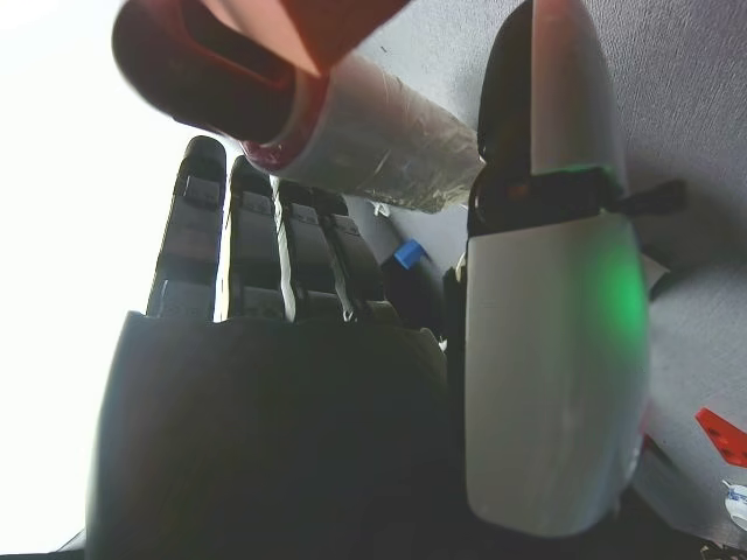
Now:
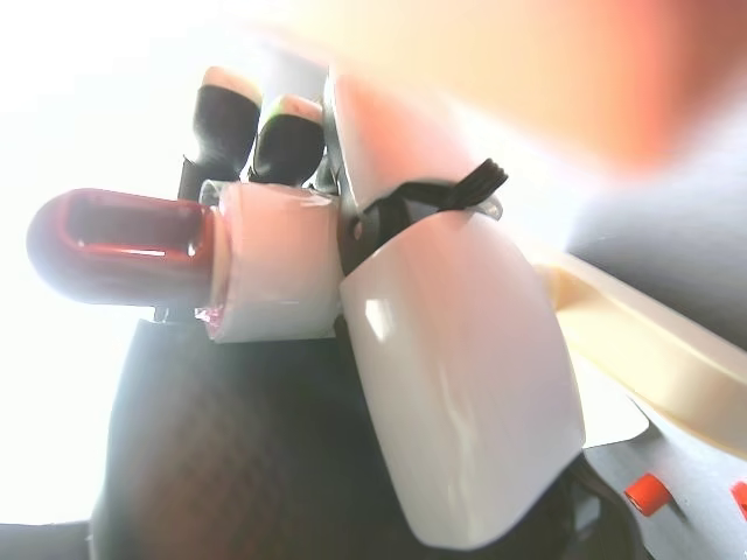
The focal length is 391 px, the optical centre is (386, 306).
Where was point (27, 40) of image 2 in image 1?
out of view
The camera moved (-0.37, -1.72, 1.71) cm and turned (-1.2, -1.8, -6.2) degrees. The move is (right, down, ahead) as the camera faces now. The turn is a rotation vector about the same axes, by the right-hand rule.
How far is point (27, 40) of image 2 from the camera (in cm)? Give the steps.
Same point in image 1: out of view, so can't triangulate
Depth ~ 33.4 cm
